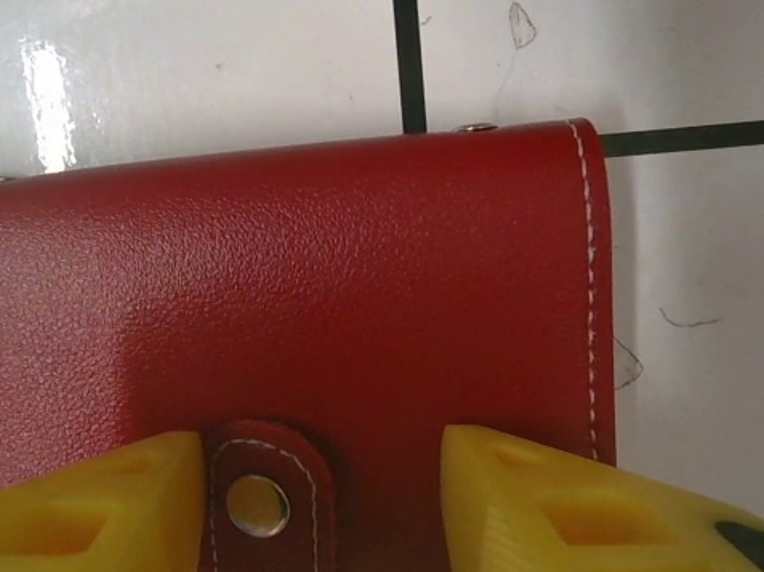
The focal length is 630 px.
the red cover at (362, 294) fingertip range ... 2.6 cm
